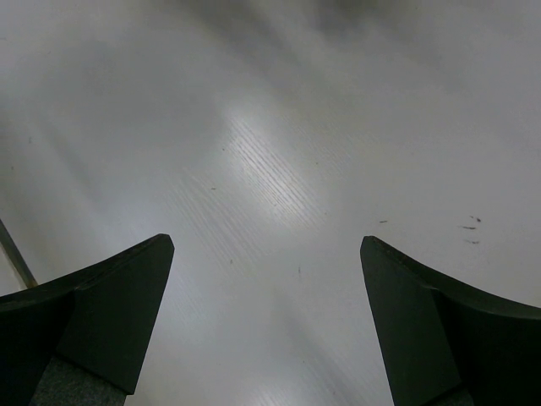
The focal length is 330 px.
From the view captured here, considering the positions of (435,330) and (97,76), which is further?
(97,76)

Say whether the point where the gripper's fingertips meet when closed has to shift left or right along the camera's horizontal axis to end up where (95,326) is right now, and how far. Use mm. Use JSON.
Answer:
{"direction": "left", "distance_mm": 44}

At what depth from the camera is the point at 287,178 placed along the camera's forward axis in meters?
0.352

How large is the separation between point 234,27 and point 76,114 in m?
0.223

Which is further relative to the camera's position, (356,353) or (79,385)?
(356,353)

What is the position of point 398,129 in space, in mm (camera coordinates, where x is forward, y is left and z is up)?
(343, -125, 73)

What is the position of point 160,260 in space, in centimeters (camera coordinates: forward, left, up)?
(13.7, 4.9, -2.5)

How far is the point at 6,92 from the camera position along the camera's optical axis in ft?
1.421

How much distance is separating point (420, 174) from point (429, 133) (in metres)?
0.045

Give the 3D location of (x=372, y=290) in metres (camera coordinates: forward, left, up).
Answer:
(0.131, -0.037, -0.036)

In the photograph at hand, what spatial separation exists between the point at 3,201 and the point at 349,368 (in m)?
0.444

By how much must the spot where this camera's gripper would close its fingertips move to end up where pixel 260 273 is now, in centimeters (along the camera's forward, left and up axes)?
(19.0, 1.2, -5.5)

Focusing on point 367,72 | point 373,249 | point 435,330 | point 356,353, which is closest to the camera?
point 435,330

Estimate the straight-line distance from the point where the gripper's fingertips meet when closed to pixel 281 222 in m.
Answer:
0.196

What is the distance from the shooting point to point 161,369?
337mm

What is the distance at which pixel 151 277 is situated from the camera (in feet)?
0.418

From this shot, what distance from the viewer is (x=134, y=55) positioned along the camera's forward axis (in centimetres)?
41.2

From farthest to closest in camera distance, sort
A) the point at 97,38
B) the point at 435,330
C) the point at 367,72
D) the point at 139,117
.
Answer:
the point at 97,38
the point at 139,117
the point at 367,72
the point at 435,330

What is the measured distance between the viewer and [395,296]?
10.5 cm

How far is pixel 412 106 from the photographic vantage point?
1.132ft

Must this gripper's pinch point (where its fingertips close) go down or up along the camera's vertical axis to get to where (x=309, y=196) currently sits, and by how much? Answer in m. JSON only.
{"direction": "up", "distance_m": 0.023}

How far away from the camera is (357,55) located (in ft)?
1.197

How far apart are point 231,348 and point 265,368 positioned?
0.039 metres

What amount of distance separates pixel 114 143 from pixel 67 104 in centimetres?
9.1

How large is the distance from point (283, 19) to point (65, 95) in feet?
0.951

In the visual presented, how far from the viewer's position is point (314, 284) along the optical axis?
0.329m

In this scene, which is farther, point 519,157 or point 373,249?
point 519,157
